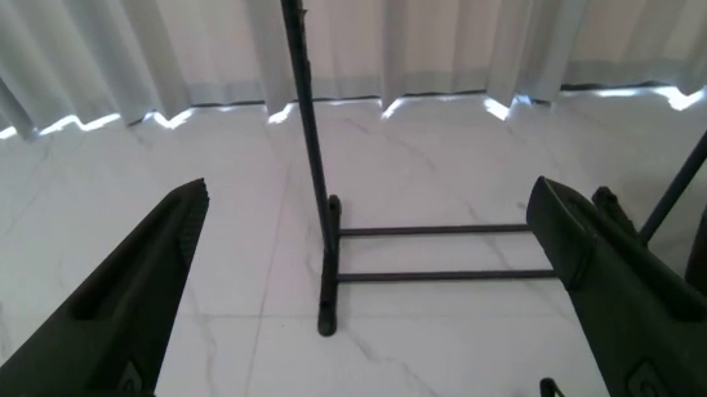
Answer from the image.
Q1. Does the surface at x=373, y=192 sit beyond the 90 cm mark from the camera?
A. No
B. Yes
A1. B

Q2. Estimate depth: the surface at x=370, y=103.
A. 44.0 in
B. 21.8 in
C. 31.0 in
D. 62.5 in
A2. D

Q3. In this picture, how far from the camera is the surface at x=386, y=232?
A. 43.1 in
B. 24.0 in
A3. A

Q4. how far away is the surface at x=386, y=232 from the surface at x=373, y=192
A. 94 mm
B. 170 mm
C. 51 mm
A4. B

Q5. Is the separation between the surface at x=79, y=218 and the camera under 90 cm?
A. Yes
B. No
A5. B

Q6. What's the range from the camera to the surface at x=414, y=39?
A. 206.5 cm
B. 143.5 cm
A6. B

